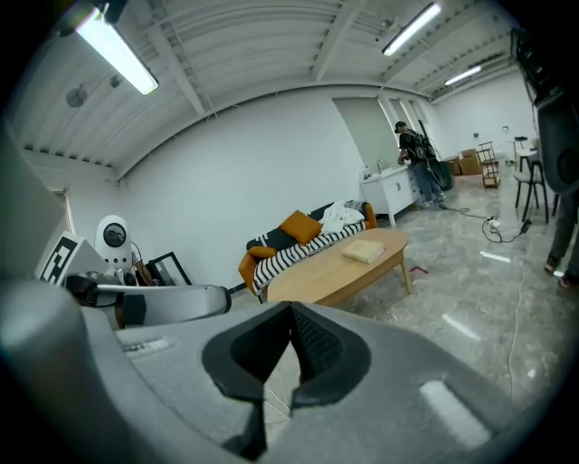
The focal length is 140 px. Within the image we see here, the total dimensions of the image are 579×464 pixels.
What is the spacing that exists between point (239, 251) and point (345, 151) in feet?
7.631

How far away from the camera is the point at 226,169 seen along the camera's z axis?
1.748 m

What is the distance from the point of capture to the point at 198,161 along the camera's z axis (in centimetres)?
166.1

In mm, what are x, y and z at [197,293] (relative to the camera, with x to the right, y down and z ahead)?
(-67, 43, 84)

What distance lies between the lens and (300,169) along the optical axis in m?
1.919

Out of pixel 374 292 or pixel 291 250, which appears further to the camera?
pixel 291 250

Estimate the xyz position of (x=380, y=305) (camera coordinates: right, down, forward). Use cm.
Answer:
(65.8, 52.4, 81.9)

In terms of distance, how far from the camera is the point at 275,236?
1904mm

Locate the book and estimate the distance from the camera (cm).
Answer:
(365, 253), 70.2 cm

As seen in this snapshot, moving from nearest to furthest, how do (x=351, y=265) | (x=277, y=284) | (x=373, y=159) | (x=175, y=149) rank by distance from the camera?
(x=351, y=265) < (x=277, y=284) < (x=175, y=149) < (x=373, y=159)

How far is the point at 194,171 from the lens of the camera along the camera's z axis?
5.486ft

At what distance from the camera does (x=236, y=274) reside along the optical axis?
1976mm

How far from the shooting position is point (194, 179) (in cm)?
169.2

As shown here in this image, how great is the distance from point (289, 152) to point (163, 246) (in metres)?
2.460

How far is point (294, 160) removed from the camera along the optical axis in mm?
1888

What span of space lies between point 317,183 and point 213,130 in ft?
5.911

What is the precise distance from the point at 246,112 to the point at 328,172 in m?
1.605
